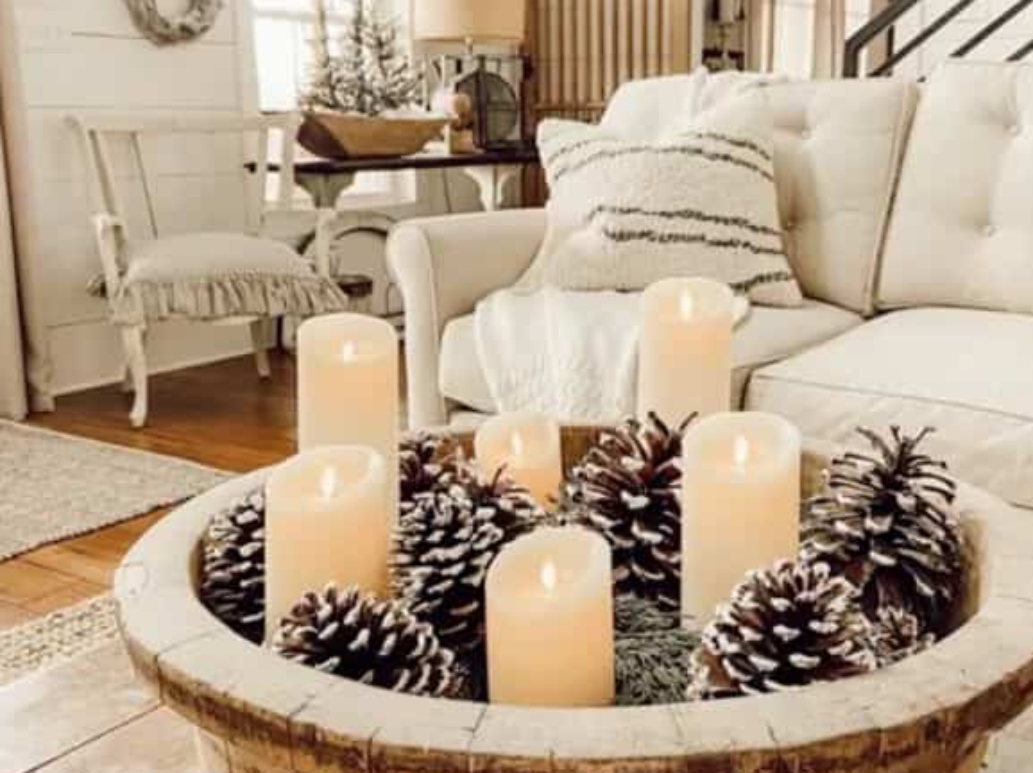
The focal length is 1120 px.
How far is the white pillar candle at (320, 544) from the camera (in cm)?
63.0
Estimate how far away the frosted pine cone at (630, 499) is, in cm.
78.9
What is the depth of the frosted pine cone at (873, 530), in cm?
71.4
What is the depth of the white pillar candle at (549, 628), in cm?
57.0
